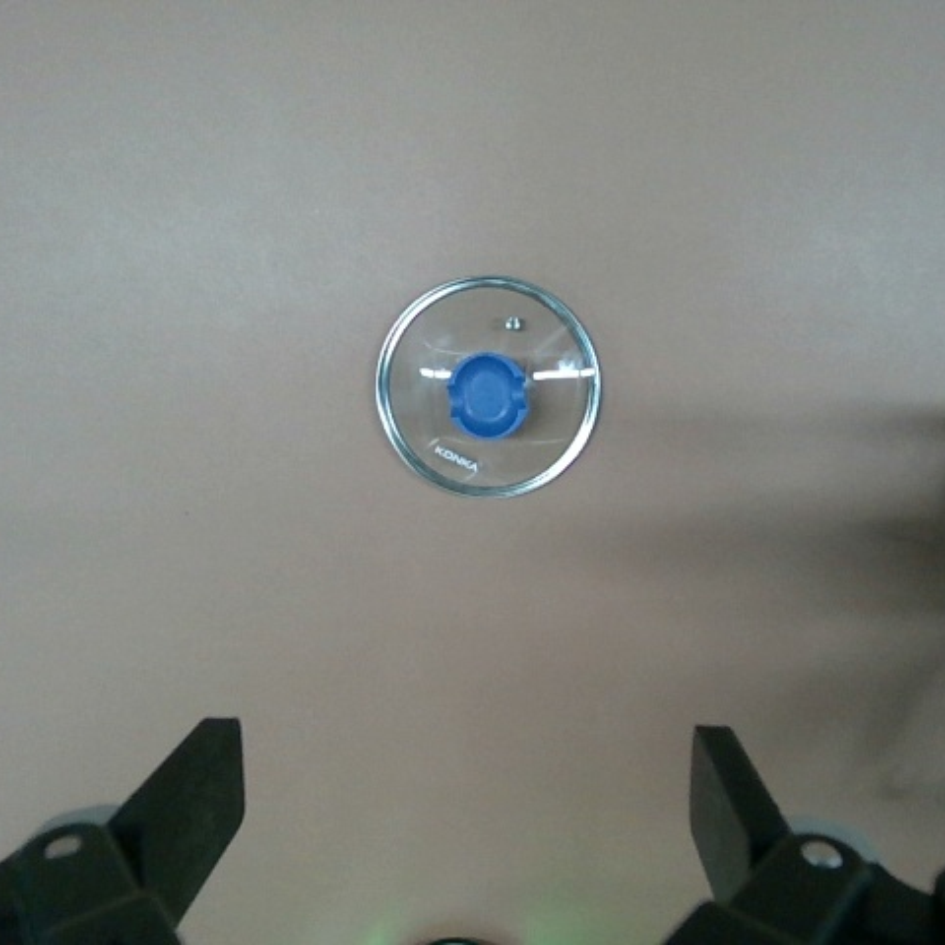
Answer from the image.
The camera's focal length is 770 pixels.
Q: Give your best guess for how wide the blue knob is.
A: 0.055 metres
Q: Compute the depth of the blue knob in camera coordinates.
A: 0.545 metres
